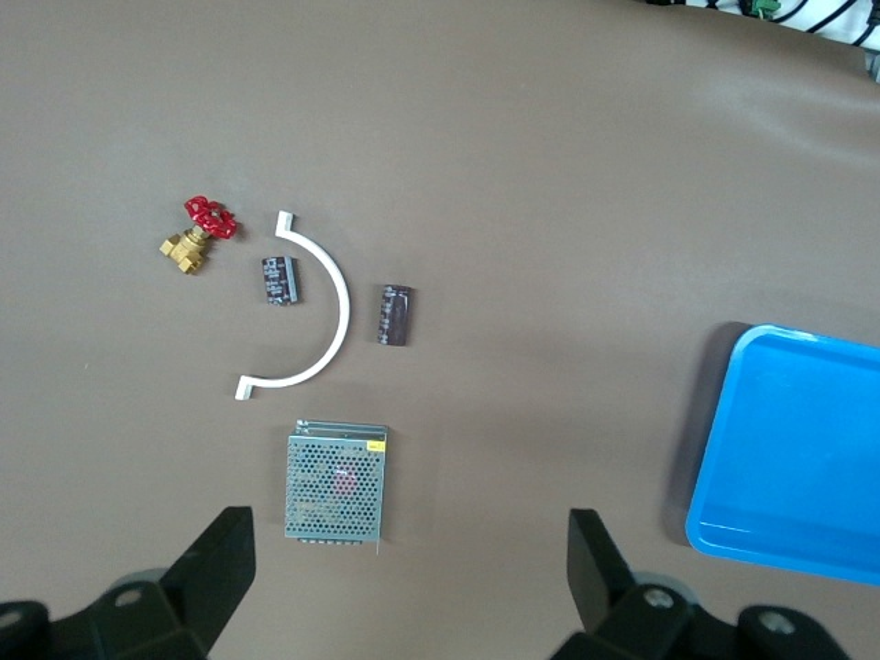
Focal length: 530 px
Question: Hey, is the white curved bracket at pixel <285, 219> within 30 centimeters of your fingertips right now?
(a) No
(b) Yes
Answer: a

